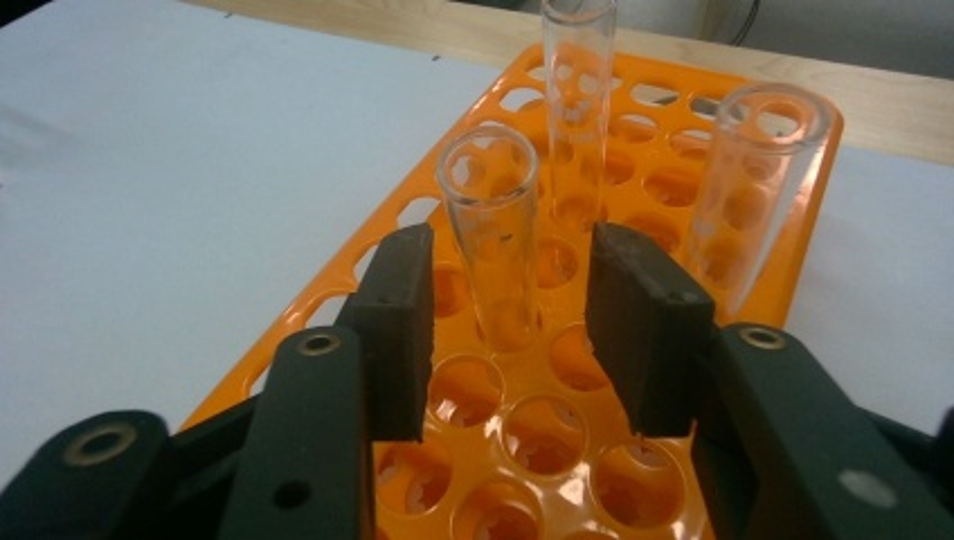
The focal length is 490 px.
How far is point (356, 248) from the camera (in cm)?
15.5
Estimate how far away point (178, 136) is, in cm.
29.2
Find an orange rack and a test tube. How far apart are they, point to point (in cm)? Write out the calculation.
Orange rack: at (532, 466), depth ~ 11.3 cm
Test tube: at (577, 46), depth ~ 9.9 cm
Offset across the image ~ 9.1 cm
Depth offset = 11.3 - 9.9 = 1.4 cm
Straight-line distance = sqrt(offset across the image**2 + depth offset**2) = sqrt(9.1**2 + 1.4**2) = 9.2 cm
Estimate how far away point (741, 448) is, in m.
0.066
